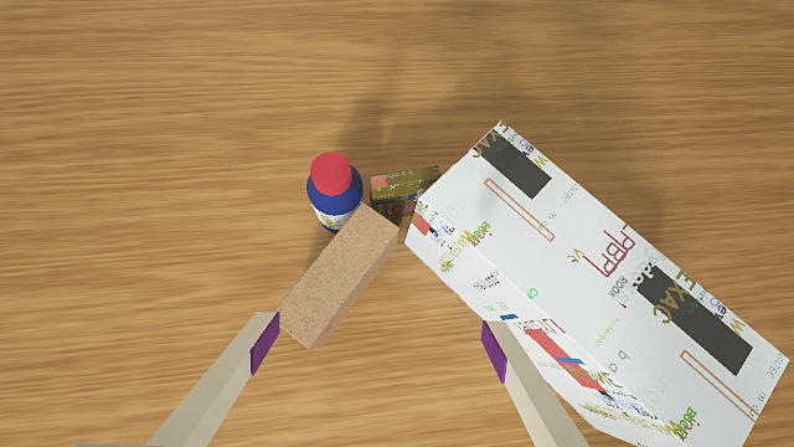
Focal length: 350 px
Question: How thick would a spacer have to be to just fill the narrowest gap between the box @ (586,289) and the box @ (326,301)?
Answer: 1 centimeter

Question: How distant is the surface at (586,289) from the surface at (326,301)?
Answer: 17 centimeters

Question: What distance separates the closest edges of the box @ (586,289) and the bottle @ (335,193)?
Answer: 5 centimeters

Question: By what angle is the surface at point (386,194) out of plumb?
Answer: 0°

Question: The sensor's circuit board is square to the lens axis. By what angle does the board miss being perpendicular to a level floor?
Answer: 72°

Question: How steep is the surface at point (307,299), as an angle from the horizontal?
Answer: 0°

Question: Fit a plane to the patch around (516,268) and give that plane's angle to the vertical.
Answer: 90°

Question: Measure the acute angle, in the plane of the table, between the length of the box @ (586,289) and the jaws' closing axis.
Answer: 43°

